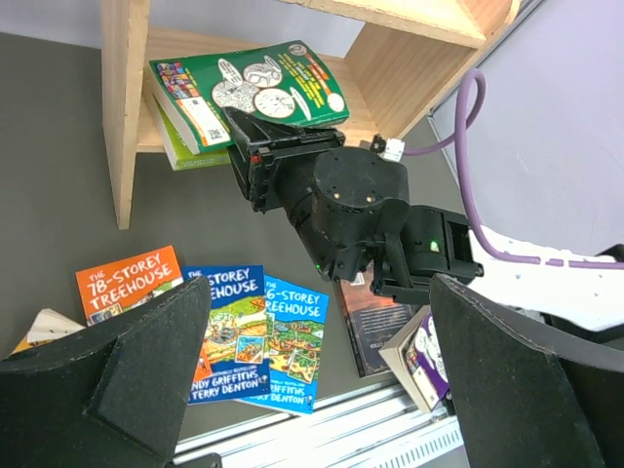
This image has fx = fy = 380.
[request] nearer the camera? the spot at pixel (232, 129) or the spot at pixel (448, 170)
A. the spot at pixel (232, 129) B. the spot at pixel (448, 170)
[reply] A
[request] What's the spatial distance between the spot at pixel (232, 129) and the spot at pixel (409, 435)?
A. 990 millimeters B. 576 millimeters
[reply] B
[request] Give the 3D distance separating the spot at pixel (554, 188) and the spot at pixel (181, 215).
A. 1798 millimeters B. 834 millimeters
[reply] B
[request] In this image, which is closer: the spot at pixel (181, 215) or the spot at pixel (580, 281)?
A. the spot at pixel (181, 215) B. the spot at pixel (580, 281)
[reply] B
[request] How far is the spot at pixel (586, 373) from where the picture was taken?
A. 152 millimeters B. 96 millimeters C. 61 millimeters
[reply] C
